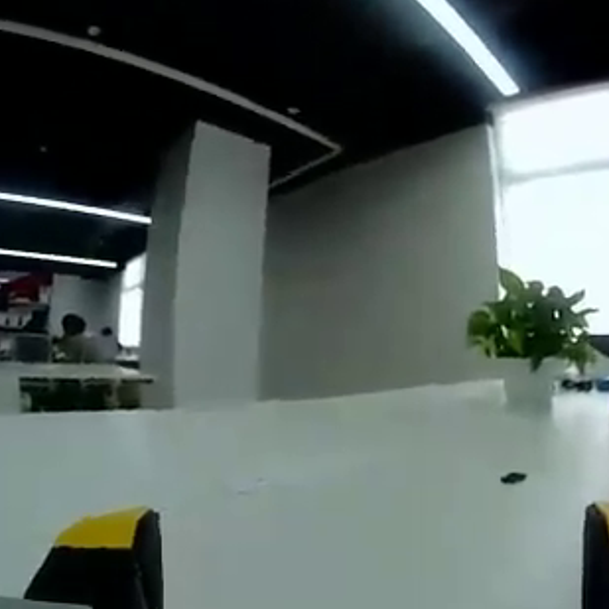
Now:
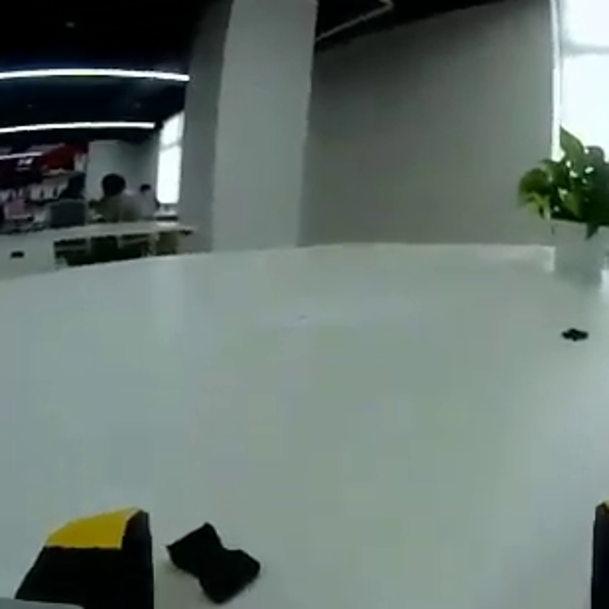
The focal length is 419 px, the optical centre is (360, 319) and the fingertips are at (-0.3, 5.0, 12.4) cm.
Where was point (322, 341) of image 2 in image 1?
[279, 502]
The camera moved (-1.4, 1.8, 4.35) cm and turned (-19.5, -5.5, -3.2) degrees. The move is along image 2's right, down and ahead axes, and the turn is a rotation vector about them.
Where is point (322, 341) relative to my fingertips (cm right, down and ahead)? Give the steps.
Same point in image 1: (279, 502)
Lens distortion: too large to triangulate
Estimated depth: about 36.0 cm
Right of the camera = (x - centre x) * depth / focal length = (322 - 360) * 36.0 / 419 = -3.3 cm
Down from the camera = (y - centre y) * depth / focal length = (341 - 319) * 36.0 / 419 = 1.9 cm
From the fingertips = (right, down, depth) - fingertips = (-3.3, 1.9, 36.0) - (-0.3, 5.0, 12.4) = (-3.0, -3.1, 23.6) cm
Between the fingers? no
